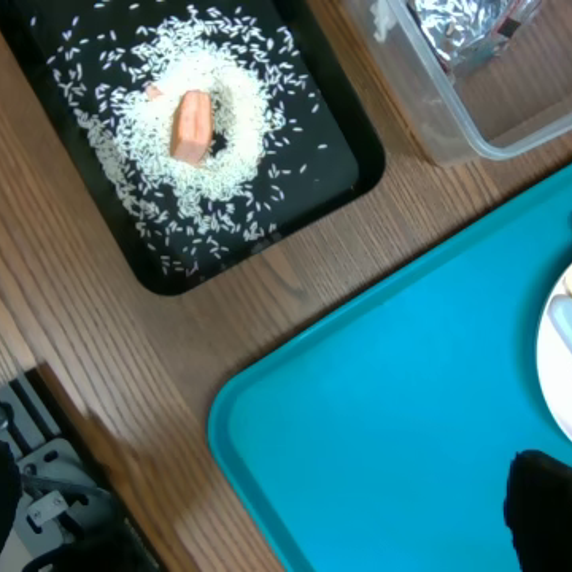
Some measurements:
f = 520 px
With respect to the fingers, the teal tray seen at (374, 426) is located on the right.
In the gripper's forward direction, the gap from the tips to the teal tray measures 23 cm.
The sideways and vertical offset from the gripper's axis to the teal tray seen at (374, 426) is 8 cm right and 19 cm down.
